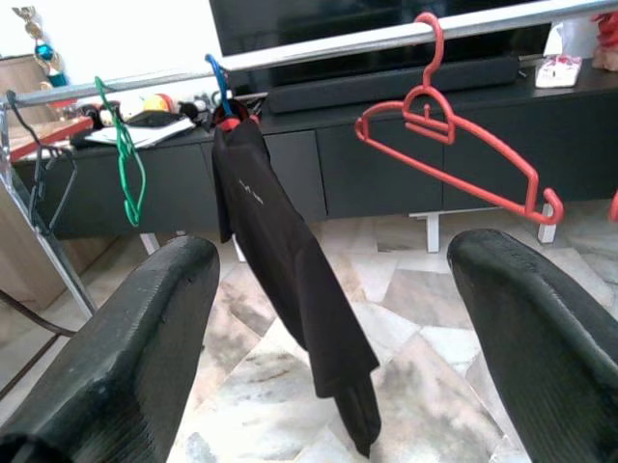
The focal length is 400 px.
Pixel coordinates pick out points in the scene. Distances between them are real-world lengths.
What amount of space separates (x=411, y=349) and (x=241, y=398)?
1.577 feet

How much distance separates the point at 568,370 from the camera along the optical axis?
0.202 feet

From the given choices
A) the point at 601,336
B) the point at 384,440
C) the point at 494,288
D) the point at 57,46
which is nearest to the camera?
the point at 601,336

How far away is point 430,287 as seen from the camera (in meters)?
1.29

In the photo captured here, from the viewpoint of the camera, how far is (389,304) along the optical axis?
49.11 inches

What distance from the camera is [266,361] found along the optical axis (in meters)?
1.13

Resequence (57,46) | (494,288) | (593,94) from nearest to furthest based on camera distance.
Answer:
(494,288) → (593,94) → (57,46)

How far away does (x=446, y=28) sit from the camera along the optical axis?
1.445ft

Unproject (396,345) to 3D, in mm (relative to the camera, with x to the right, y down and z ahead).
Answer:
(237, 328, 1112)

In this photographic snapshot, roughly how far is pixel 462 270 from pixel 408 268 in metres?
1.33

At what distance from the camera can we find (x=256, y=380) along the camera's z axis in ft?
3.54

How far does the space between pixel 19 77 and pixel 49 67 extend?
0.368ft

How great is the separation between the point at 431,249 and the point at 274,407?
0.78 meters

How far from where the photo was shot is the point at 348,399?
727mm

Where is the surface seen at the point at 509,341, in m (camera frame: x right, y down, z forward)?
(0.039, 0.022, 0.077)

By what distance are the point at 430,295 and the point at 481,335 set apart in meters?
1.23

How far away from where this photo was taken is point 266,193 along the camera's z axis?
0.53 meters

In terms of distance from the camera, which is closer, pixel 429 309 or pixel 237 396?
pixel 237 396

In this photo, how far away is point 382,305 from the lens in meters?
1.25

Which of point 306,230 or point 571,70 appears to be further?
point 571,70

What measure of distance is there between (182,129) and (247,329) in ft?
2.26

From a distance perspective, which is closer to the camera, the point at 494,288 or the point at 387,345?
the point at 494,288

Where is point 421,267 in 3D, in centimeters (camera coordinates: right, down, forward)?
(38.1, 13.1, 137.8)
